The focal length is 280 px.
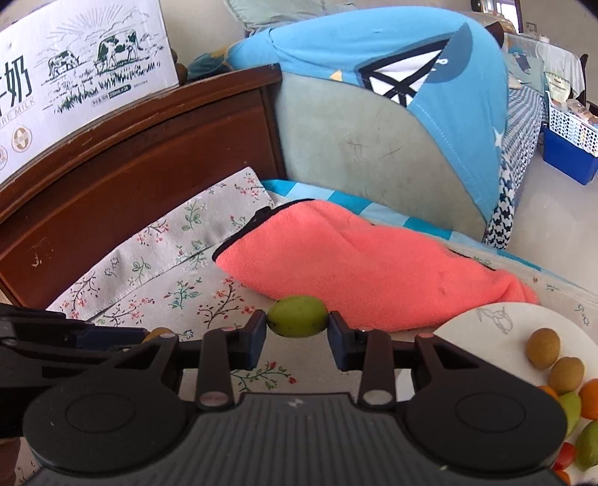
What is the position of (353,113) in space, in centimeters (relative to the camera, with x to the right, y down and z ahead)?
(6.8, -16.3, 29.4)

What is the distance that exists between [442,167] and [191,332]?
0.941 ft

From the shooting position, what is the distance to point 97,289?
0.253 m

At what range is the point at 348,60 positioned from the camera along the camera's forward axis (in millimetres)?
250

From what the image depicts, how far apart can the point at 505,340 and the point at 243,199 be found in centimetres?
33.0

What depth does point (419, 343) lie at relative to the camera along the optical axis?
8.2 cm

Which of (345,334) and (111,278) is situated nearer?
(345,334)

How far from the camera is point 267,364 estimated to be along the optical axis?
0.188m

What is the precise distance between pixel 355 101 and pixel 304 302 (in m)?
0.253

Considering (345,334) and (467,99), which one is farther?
(467,99)

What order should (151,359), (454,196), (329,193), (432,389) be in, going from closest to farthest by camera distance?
(432,389) → (151,359) → (454,196) → (329,193)

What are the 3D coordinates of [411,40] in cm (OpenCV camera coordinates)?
(11.0, -20.0, 19.0)

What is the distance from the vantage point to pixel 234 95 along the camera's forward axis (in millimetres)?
325

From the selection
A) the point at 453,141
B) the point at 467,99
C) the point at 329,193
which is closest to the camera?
the point at 467,99

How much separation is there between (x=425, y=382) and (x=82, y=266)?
35.5 centimetres

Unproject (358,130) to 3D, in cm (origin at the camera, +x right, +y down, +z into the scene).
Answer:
(7.6, -14.5, 30.4)

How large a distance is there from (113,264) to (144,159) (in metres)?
0.127

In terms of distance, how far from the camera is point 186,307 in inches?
9.45

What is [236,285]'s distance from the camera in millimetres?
256

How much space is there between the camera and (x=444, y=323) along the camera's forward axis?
0.169 meters

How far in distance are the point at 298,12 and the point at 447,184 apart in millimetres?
628

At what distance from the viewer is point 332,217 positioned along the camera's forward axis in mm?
272
